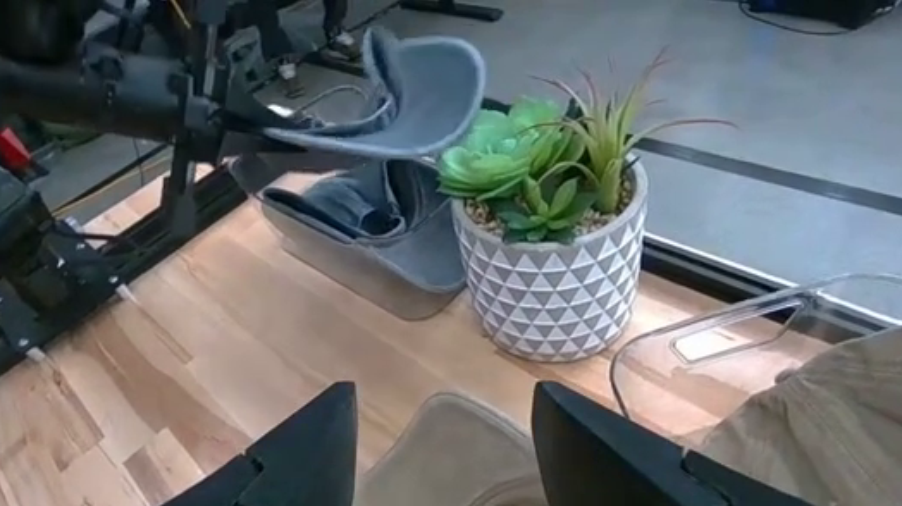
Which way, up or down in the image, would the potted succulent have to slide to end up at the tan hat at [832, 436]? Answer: down
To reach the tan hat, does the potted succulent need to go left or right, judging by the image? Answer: right
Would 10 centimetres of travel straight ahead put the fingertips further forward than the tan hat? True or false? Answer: false
